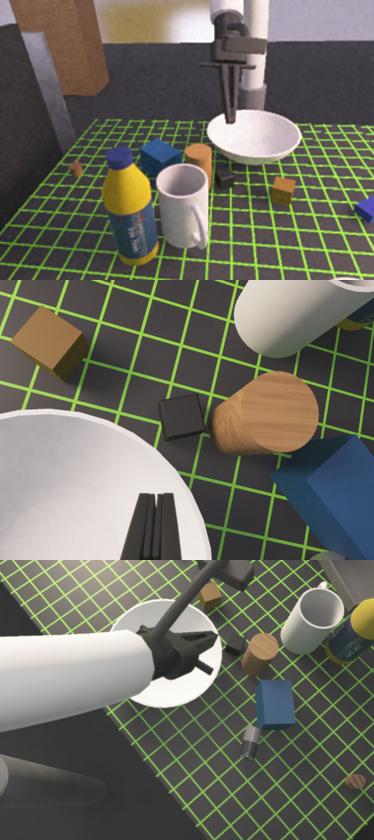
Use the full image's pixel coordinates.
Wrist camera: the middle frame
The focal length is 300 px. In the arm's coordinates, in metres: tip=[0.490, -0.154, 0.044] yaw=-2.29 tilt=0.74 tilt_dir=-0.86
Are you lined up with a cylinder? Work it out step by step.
Cylinder: at (265, 416)
Spot straight below the gripper: (151, 492)
Error right in the image ≈ 0.060 m
Error up in the image ≈ 0.044 m
Image right, in the arm's axes = (cos(yaw), sin(yaw)) = (cos(-2.29), sin(-2.29)) = (-0.659, -0.752)
Image up, in the arm's axes = (-sin(yaw), cos(yaw)) = (0.752, -0.659)
Move = error right · image right + error up · image up = 0.060 · (-0.659, -0.752) + 0.044 · (0.752, -0.659) = (-0.006, -0.074) m
New position = tip + move = (0.490, -0.154) + (-0.006, -0.074) = (0.484, -0.228) m
Distance to move = √((-0.006)² + (-0.074)²) = 0.074 m
Lined up (within 0.02 m)? 0.074 ≥ 0.02, so no
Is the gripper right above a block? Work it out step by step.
Block: at (333, 492)
Spot straight below the gripper: (151, 492)
Error right in the image ≈ 0.113 m
Error up in the image ≈ 0.000 m
Image right, in the arm's axes = (cos(yaw), sin(yaw)) = (cos(-2.29), sin(-2.29)) = (-0.659, -0.752)
Image up, in the arm's axes = (-sin(yaw), cos(yaw)) = (0.752, -0.659)
Move = error right · image right + error up · image up = 0.113 · (-0.659, -0.752) + 0.000 · (0.752, -0.659) = (-0.074, -0.085) m
New position = tip + move = (0.490, -0.154) + (-0.074, -0.085) = (0.416, -0.239) m
Distance to move = √((-0.074)² + (-0.085)²) = 0.113 m
Lined up (within 0.02 m)? 0.113 ≥ 0.02, so no
